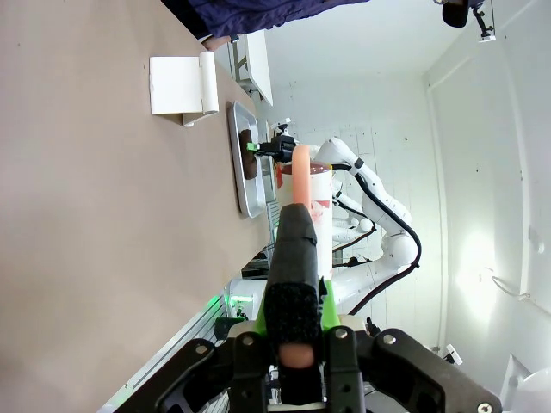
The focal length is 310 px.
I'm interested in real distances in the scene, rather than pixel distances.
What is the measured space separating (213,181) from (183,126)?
0.175 meters

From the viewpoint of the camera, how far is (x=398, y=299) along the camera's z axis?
395.7 centimetres

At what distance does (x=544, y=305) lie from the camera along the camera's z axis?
5.205ft

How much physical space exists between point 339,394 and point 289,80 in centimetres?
445.8

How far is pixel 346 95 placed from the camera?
398.6cm

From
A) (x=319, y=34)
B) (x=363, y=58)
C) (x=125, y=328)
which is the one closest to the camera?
(x=125, y=328)

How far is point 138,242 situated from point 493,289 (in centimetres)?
298.0

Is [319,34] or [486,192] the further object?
[319,34]

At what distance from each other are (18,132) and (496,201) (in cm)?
298.1

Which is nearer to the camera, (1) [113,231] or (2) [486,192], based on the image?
(1) [113,231]

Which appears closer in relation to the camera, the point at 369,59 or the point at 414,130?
the point at 369,59

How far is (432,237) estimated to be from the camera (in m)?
3.818

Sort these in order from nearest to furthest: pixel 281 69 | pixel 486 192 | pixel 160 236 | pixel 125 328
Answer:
pixel 125 328, pixel 160 236, pixel 486 192, pixel 281 69

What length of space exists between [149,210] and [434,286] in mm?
4157

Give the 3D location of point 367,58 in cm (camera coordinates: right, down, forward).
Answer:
(102.1, -196.7, 326.6)

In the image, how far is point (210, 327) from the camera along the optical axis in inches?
37.07

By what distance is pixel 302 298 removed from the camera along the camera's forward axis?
10.3cm

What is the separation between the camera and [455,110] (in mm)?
2880

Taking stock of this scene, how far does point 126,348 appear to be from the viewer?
0.332 m

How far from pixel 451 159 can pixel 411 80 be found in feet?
4.364

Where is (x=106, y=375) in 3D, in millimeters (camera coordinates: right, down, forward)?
(-197, 172, 282)

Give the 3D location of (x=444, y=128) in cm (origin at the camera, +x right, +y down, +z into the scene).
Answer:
(194.9, -112.6, 325.7)

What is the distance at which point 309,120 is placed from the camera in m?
4.197
